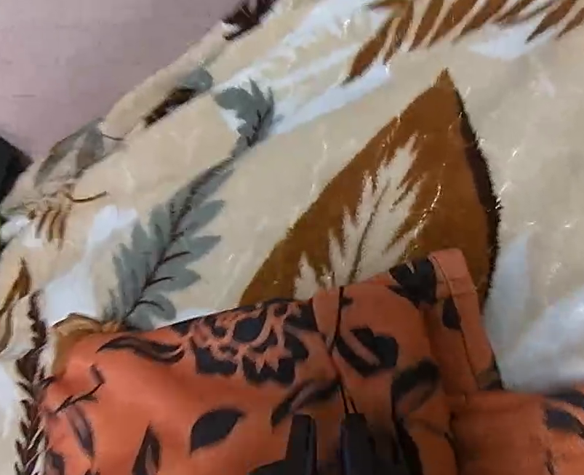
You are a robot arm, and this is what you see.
I'm wondering how far the orange garment at column 206, row 422 is from the spot at pixel column 246, row 131. Roughly is fine. As the crow flies, the spot at pixel column 246, row 131 to the orange garment at column 206, row 422 is 18 cm.
closer one? the spot at pixel column 279, row 306 / the spot at pixel column 246, row 131 Between the spot at pixel column 279, row 306 and the spot at pixel column 246, row 131, the lens is nearest to the spot at pixel column 279, row 306.
Say whether the spot at pixel column 575, row 140 sits closer to the lens than the spot at pixel column 494, row 406 does. Write 1 for yes and 0 for no. 0
